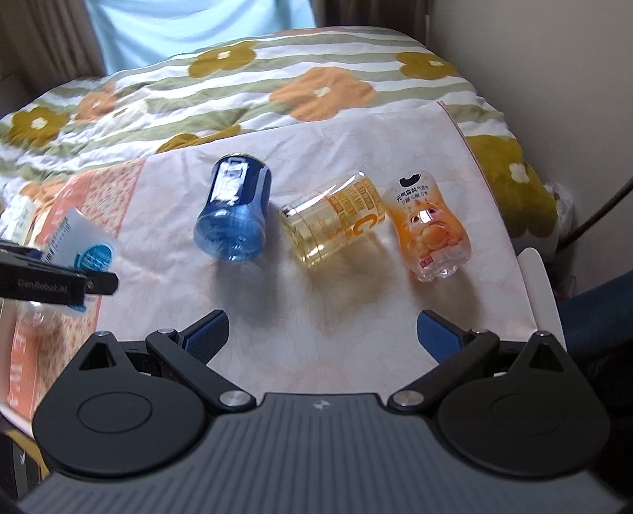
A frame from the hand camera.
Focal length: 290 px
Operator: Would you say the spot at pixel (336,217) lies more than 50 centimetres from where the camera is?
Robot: No
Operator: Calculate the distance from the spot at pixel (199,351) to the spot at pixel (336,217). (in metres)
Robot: 0.157 metres
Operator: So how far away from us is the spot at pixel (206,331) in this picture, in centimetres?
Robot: 10.6 centimetres
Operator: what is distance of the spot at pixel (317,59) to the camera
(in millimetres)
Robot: 815 millimetres
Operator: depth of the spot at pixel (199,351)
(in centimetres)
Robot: 9.9 centimetres
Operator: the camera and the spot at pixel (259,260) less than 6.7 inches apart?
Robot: No
